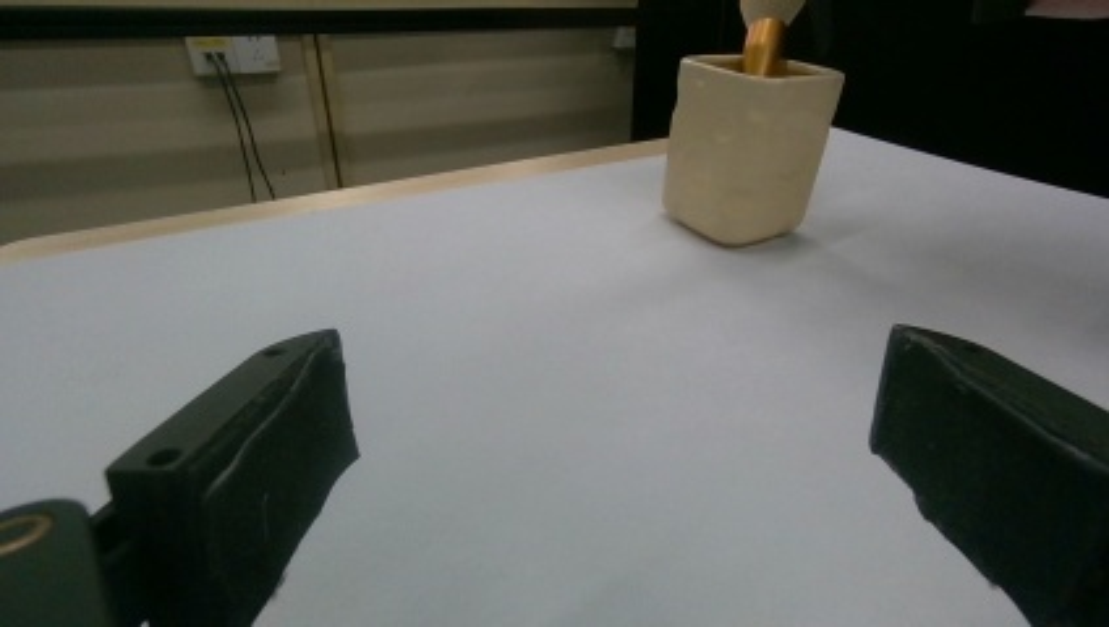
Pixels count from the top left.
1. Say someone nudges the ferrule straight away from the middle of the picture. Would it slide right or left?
Right
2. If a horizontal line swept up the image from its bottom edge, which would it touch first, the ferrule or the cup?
The cup
